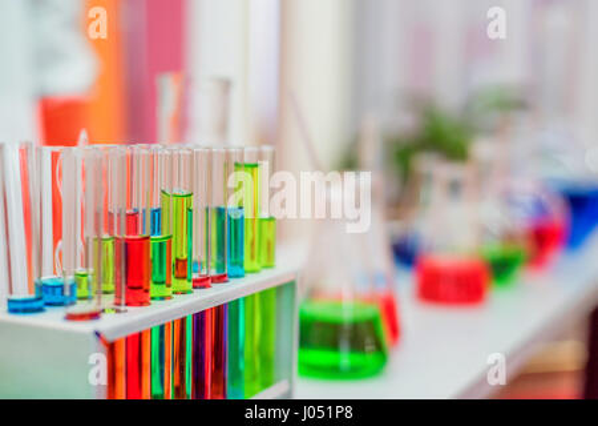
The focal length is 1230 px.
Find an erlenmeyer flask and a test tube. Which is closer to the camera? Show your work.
Erlenmeyer flask: pixel (339, 308), depth ≈ 83.0 cm
Test tube: pixel (237, 273), depth ≈ 70.0 cm
Depths: 70.0 < 83.0
Closer to the camera: test tube
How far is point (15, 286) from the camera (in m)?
0.64
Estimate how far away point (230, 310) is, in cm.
68.9
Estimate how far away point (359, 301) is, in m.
0.84
